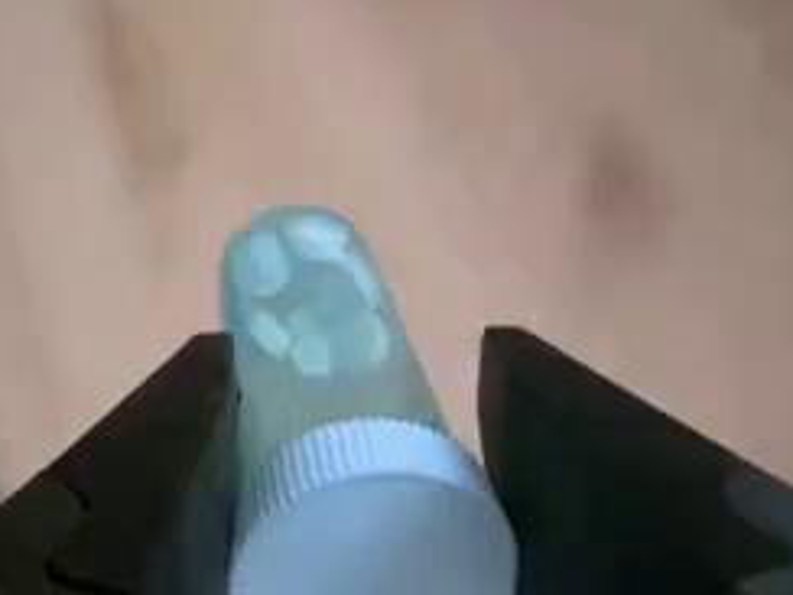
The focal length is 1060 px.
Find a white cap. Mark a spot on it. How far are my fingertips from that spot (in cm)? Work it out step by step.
Where the fingertips would meet: at (374, 370), depth ≈ 10.9 cm
White cap: at (375, 547), depth ≈ 8.8 cm
Forward = object depth − fingertip depth = 8.8 − 10.9 = -2.1 cm
Right of the fingertips ≈ -0.2 cm
Down from the fingertips ≈ 1.1 cm
Total distance = √(forward² + right² + down²) = √((-2.1)² + (-0.2)² + 1.1²) = 2.4 cm
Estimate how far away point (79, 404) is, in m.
0.381
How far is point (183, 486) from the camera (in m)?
0.072
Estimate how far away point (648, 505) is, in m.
0.068
